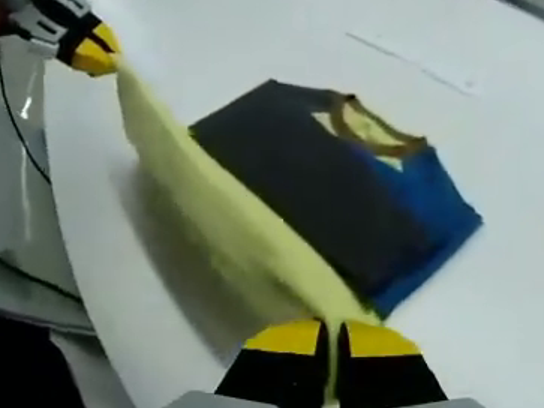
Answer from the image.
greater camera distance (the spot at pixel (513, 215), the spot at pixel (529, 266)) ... The spot at pixel (513, 215)
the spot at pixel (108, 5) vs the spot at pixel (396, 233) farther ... The spot at pixel (108, 5)
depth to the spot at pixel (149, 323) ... 10.6 in
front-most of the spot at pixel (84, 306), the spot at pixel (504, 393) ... The spot at pixel (504, 393)
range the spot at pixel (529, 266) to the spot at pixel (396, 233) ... 5.8 in
